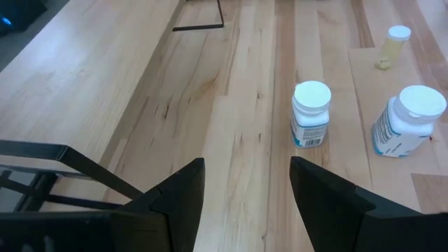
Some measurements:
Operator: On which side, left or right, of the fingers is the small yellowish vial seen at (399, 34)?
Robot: Right
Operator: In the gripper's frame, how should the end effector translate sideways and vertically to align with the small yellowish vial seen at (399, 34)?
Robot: Right: 8.8 in / up: 2.8 in
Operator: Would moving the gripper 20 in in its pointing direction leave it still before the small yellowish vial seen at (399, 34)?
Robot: No
